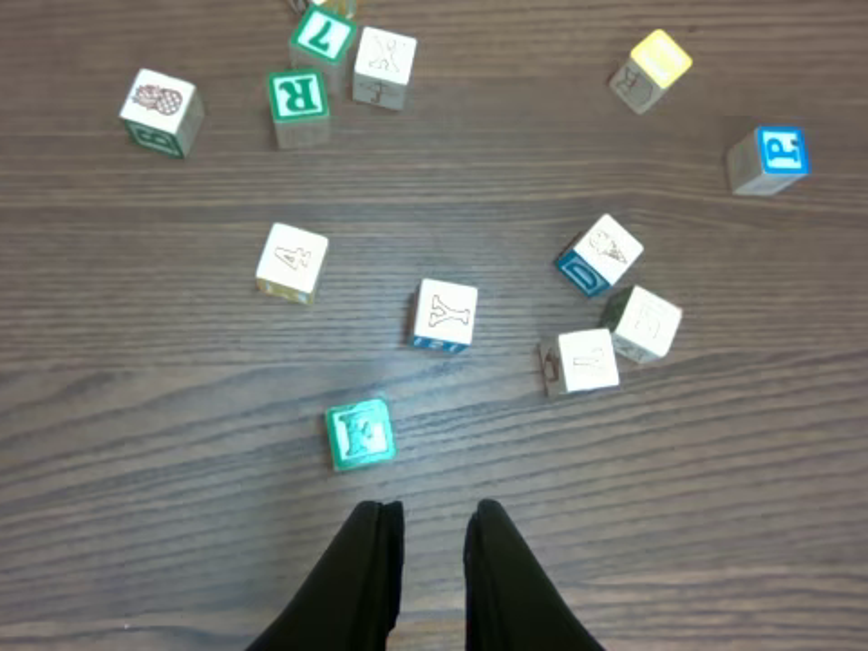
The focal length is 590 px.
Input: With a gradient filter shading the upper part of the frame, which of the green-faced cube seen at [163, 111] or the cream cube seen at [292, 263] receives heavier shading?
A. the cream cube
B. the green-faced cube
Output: B
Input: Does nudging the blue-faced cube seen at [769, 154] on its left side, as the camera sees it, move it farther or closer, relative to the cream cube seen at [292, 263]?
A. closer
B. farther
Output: B
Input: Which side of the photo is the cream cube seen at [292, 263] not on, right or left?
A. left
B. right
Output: B
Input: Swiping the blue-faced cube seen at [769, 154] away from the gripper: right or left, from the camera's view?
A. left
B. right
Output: B
